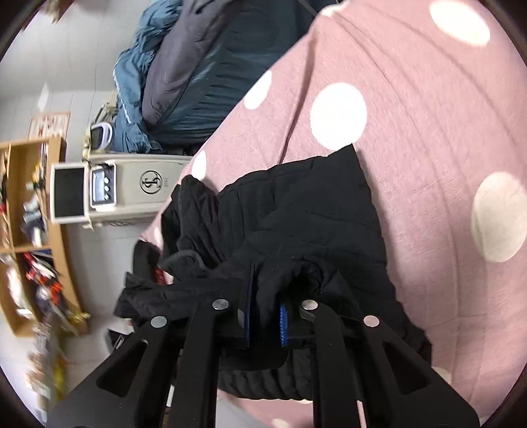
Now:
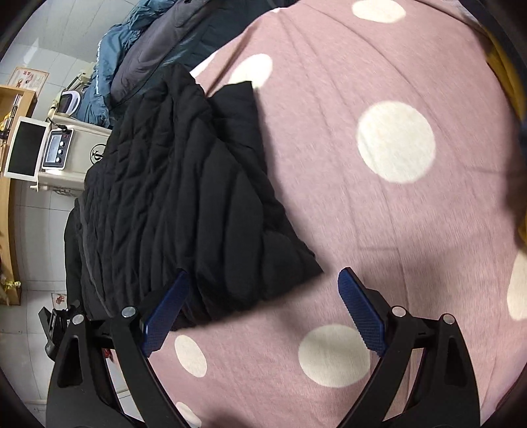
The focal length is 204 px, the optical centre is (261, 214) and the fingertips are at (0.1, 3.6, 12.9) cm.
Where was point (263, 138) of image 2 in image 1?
[378, 213]
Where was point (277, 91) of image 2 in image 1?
[384, 148]
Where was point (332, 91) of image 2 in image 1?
[448, 155]
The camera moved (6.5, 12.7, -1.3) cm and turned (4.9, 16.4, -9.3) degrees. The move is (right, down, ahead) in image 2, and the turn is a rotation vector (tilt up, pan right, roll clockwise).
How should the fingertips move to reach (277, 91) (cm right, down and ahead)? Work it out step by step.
Same point in image 1: (384, 148)
Lens distortion: too large to triangulate
Estimated depth ≈ 23.5 cm
Right of the camera ≈ 2.1 cm
Down from the camera ≈ -16.4 cm
From the fingertips = (right, down, depth) - fingertips = (2.1, -16.4, 23.5) - (0.1, 3.6, 12.9) = (2.0, -20.0, 10.6) cm
Would the fingertips close on that exact spot? no
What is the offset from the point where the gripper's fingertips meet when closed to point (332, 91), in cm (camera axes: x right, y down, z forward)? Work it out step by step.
Same point in image 1: (448, 155)
Lens distortion: too large to triangulate
Estimated depth ≈ 19.6 cm
Right of the camera ≈ 8.3 cm
Down from the camera ≈ -14.4 cm
From the fingertips = (right, down, depth) - fingertips = (8.3, -14.4, 19.6) - (0.1, 3.6, 12.9) = (8.2, -18.0, 6.7) cm
Would the fingertips close on that exact spot? no
